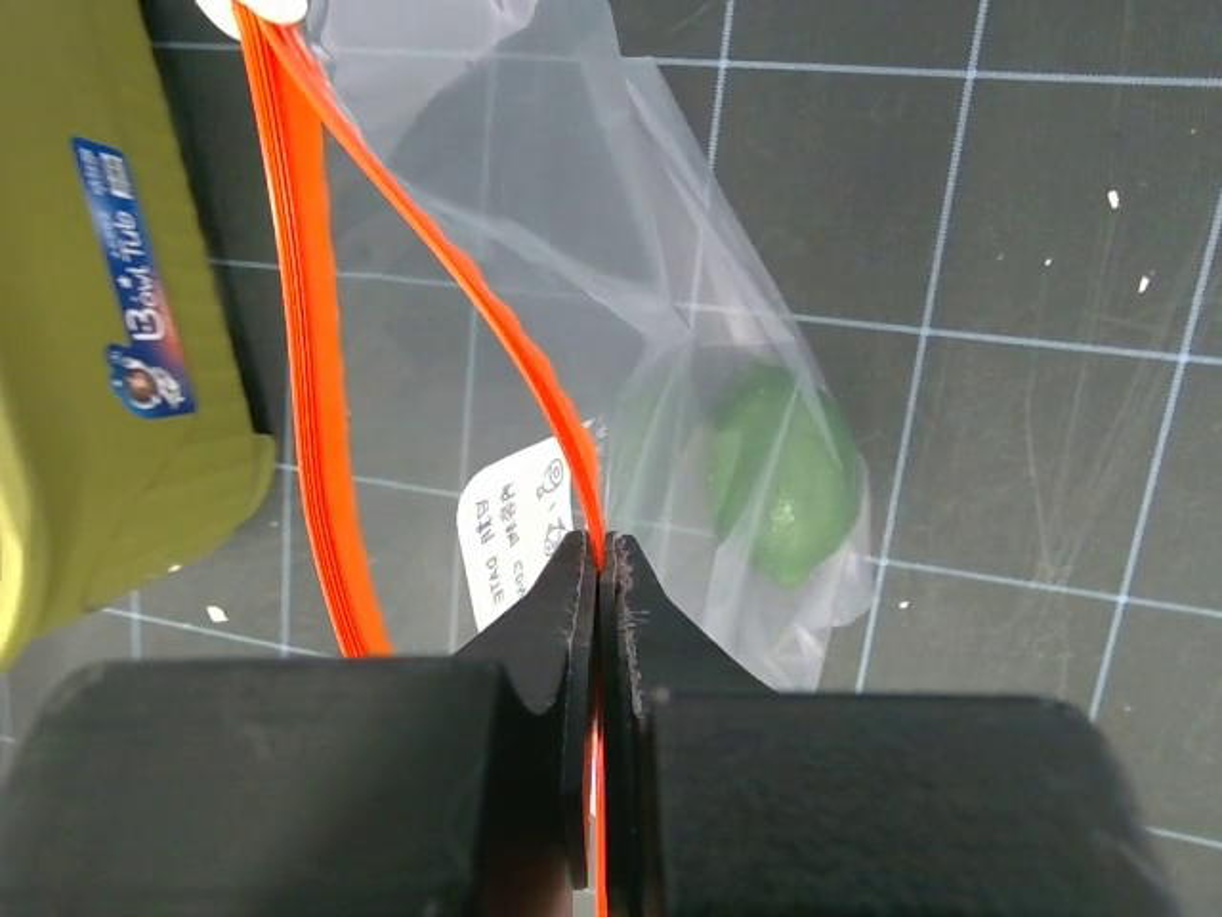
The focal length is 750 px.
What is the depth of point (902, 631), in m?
0.355
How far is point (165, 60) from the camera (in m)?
0.385
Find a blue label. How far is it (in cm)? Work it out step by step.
Position in the image: (149, 383)
Endpoints: (92, 142), (158, 417)
Apparent span = √((158 − 92)² + (417 − 142)²) = 283 px
Physical span ≈ 11.8 cm
Depth = focal length × physical span / apparent span = 750 × 11.8 / 283 = 31.3 cm
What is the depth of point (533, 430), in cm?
37.8
